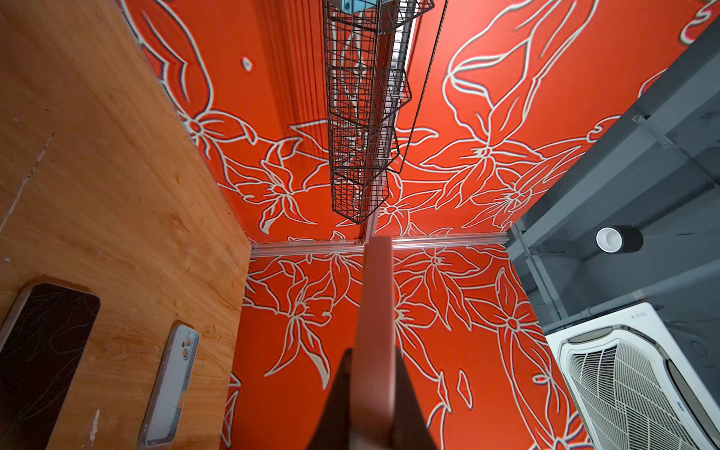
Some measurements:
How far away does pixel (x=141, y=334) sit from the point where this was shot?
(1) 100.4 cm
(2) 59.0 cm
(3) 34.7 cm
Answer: 3
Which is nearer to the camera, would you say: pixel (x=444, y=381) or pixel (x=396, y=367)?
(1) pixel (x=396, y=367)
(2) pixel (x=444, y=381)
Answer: 1
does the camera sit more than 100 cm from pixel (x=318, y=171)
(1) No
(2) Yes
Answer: 1
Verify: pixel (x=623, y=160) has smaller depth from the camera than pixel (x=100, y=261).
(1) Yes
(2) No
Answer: 2
